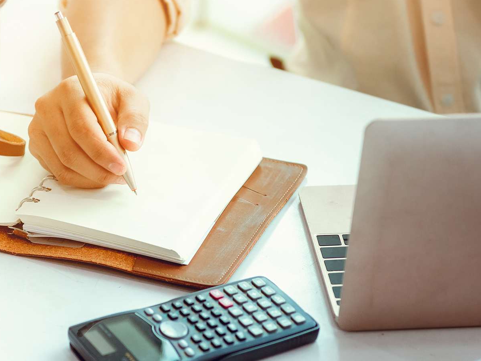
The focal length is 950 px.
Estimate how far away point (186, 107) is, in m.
0.82
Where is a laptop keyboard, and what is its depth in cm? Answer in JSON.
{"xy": [334, 261], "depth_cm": 61.4}
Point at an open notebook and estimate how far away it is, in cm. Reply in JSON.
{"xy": [75, 212], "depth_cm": 62.7}
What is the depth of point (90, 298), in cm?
58.9
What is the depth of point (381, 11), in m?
0.97
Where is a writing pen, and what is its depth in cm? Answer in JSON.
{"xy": [94, 95], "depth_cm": 66.1}
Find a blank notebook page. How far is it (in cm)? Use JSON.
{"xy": [164, 191], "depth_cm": 65.0}
